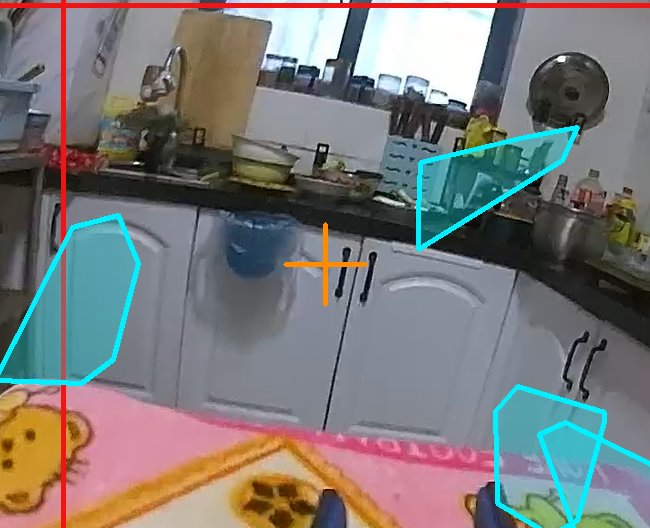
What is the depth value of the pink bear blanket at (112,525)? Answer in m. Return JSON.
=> {"answer_m": 0.4}
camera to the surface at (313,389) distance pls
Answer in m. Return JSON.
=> {"answer_m": 1.5}
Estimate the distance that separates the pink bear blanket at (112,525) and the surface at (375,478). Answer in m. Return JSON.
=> {"answer_m": 0.3}
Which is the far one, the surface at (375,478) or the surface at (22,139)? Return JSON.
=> {"answer": "surface at (22,139)"}
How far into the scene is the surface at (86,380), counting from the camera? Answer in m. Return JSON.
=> {"answer_m": 1.4}
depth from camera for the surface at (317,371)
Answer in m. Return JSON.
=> {"answer_m": 1.4}
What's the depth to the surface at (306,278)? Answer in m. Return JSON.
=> {"answer_m": 1.4}
